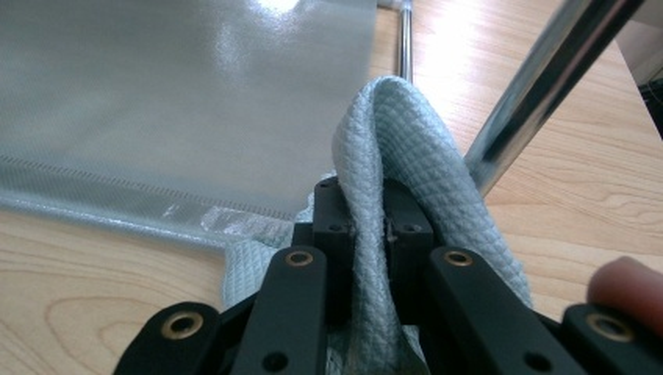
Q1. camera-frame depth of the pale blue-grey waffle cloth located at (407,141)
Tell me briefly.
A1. Estimated at 4.0 in.

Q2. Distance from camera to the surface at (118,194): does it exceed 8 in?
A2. Nope

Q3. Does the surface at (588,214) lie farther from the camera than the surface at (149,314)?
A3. Yep

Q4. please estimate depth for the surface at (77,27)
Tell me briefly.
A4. It's roughly 8.8 in from the lens.

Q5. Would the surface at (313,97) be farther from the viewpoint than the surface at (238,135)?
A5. Yep

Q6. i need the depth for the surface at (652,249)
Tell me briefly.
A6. The surface at (652,249) sits about 6.8 in away.

